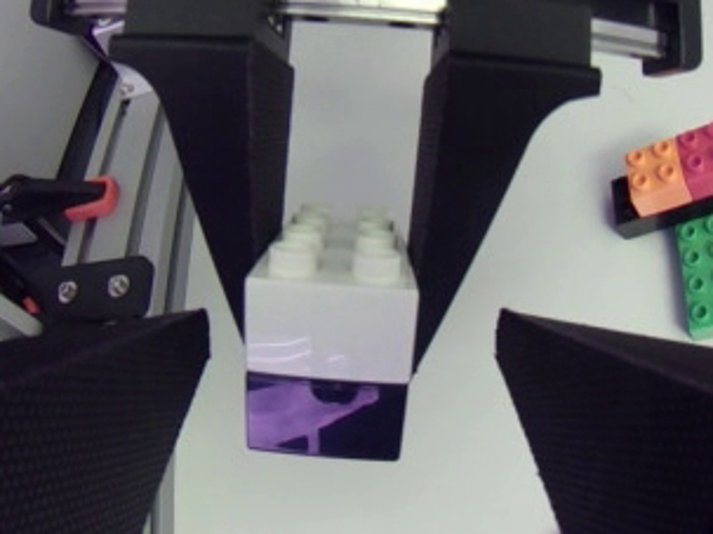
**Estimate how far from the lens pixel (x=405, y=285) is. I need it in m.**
0.098 m.

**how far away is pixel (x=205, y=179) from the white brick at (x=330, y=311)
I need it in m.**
0.037 m.

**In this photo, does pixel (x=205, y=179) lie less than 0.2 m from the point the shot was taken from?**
Yes.

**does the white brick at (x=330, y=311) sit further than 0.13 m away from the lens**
No.

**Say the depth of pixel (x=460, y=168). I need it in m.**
0.100 m.

